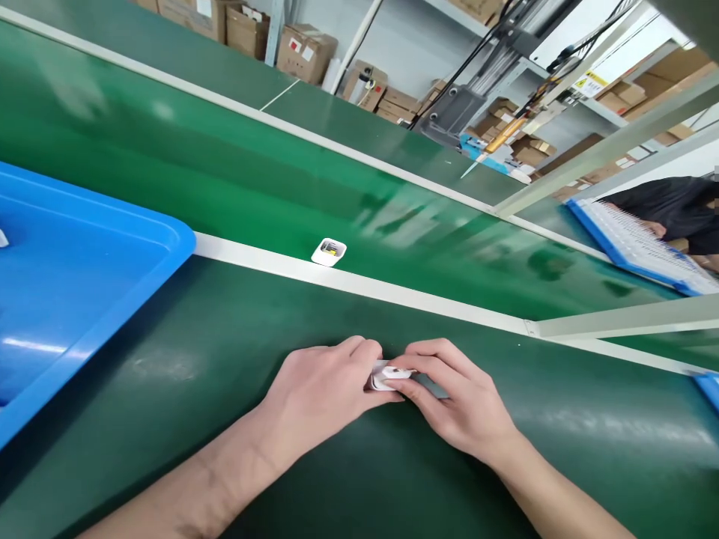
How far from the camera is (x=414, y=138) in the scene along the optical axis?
0.924 m

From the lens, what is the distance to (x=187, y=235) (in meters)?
0.244

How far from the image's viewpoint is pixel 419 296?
1.261 ft

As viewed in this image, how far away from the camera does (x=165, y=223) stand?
0.788 ft

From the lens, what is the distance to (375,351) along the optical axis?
0.762 feet

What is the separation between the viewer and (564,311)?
1655 millimetres

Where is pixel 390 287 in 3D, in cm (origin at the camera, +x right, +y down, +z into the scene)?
(4.5, 3.7, 37.0)

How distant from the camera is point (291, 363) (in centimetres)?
22.5

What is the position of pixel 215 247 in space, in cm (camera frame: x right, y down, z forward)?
(-17.9, -3.7, 29.1)

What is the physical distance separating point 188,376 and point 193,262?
15.8 centimetres

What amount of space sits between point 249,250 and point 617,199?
181.1 centimetres

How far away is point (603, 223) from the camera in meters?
0.962

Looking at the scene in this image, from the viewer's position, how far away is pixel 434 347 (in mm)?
244

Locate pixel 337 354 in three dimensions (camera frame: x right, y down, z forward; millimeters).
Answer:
(-21, 101, 219)
